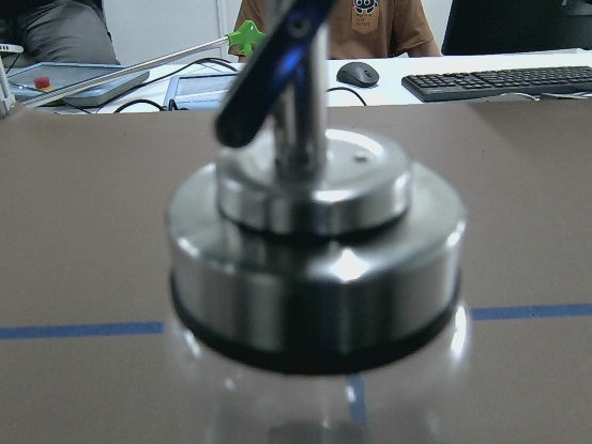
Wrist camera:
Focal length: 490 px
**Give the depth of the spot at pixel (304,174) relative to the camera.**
17.5 cm

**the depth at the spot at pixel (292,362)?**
17.5 cm

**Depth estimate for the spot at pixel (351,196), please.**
17.3 cm

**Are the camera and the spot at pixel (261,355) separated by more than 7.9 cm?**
Yes

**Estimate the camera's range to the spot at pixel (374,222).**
18.2 cm

